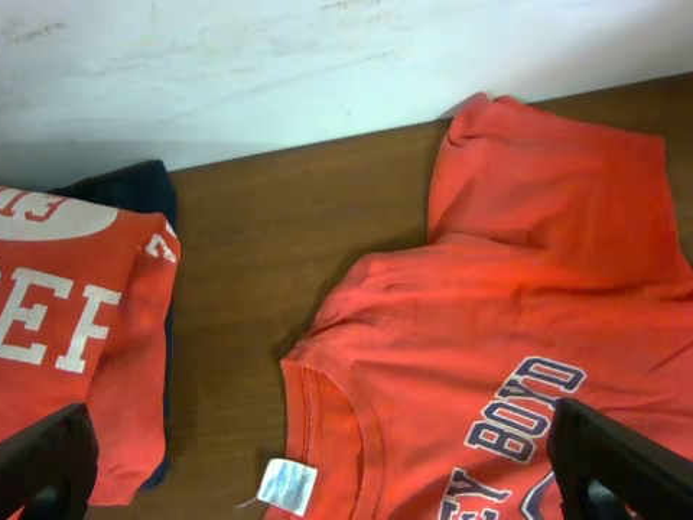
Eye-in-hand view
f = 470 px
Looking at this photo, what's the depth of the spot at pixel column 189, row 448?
I'd estimate 0.352 m.

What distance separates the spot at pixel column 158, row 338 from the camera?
Looks like 0.301 m.

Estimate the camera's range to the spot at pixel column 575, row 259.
It's 0.386 m away.

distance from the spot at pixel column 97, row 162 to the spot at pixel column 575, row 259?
My estimate is 0.412 m.

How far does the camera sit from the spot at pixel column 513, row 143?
Close to 0.426 m.

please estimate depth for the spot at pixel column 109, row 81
The depth is 0.317 m.

